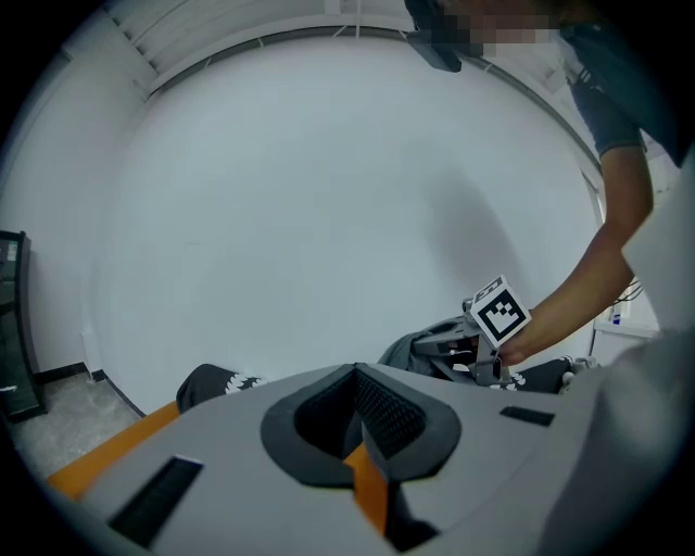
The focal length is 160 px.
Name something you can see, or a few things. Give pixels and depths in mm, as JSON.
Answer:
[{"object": "wall", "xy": [327, 216], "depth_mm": 429}]

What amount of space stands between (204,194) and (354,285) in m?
0.60

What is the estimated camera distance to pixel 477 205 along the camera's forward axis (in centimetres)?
43.3

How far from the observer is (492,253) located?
1.409ft

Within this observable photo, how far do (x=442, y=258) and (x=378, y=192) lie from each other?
0.866 feet

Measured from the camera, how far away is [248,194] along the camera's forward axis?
1.406 feet

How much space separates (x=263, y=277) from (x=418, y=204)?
48.6 centimetres

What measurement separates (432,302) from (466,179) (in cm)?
43.6

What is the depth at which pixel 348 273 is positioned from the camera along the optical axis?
0.42 metres

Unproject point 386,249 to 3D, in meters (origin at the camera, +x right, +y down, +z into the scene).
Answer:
(0.099, -0.080, 0.428)

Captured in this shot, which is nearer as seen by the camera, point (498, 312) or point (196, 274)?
point (498, 312)

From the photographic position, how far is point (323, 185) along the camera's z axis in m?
0.43

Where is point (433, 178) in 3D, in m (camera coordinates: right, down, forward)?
(0.267, -0.317, 0.436)

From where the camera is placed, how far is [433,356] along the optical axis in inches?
9.89

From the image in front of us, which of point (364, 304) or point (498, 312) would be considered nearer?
point (498, 312)

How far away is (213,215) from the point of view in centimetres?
42.3

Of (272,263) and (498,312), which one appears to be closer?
(498,312)

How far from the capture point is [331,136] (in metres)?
0.44
